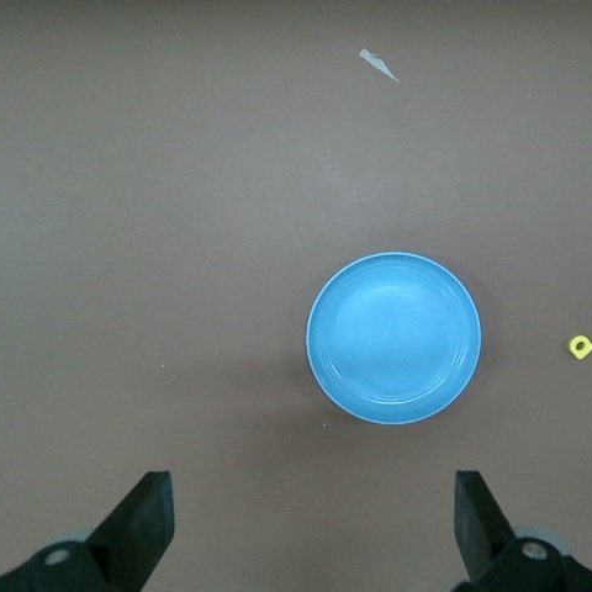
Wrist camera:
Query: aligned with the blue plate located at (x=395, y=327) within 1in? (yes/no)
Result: No.
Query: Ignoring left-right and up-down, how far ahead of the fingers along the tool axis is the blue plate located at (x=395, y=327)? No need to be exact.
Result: 0.39m.
